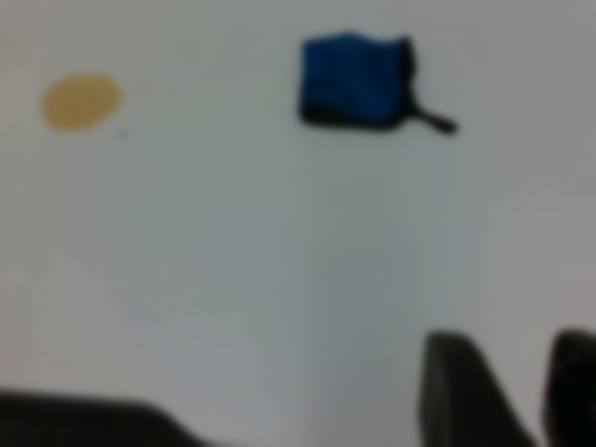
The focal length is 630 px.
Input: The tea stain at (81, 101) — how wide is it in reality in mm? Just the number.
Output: 77
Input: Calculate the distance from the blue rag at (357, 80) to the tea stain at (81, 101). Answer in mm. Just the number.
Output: 271
